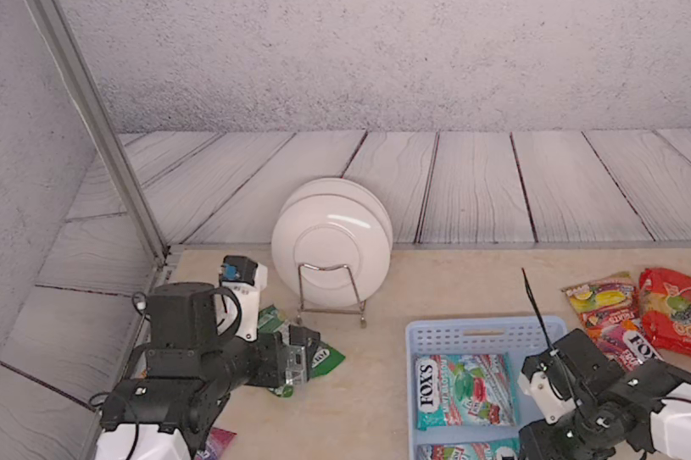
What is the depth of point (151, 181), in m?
1.158
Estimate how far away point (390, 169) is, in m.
1.130
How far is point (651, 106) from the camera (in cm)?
104.1
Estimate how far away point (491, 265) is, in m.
1.217
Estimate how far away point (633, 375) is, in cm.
62.9
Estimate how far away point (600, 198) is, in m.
1.186
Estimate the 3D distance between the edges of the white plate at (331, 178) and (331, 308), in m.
0.219
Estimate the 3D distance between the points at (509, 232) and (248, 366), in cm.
68.7
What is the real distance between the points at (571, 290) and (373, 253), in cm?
36.2
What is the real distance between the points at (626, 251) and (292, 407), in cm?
68.8
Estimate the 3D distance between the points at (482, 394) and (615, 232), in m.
0.470
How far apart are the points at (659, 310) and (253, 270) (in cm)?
68.2
